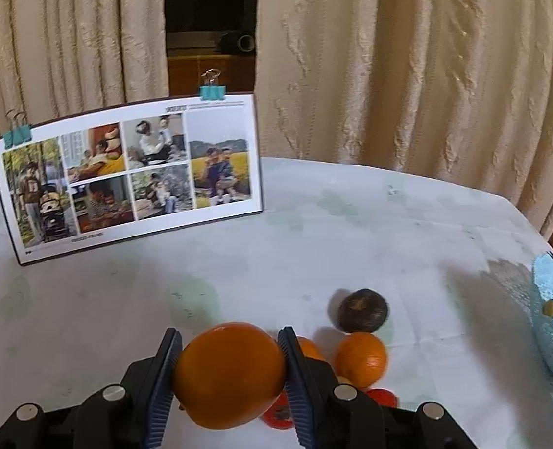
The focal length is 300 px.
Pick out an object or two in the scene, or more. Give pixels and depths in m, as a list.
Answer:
- dark brown round fruit (363, 310): 0.226 m

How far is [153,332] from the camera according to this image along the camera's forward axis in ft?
0.682

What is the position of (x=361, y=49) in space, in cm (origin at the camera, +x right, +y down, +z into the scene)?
(17.2, -33.3, 48.8)

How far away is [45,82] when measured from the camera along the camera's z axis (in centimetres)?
44.8

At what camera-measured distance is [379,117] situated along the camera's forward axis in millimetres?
663

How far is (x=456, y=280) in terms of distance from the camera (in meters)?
0.303

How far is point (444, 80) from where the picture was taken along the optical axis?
1.940 feet

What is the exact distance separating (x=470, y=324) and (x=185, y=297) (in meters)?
0.283

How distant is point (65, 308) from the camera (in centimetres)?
20.7

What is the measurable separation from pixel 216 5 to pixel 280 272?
2.410 feet

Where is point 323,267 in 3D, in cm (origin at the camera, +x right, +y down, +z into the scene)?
(4.7, 4.1, 29.5)

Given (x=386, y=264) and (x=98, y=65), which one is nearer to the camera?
(x=386, y=264)

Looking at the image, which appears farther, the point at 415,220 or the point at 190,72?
the point at 190,72

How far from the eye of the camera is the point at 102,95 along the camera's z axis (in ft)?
1.541

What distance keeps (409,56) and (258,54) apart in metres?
0.312

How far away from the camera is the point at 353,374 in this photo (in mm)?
177

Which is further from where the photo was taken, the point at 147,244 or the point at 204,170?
the point at 204,170

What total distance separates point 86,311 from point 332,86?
581 mm
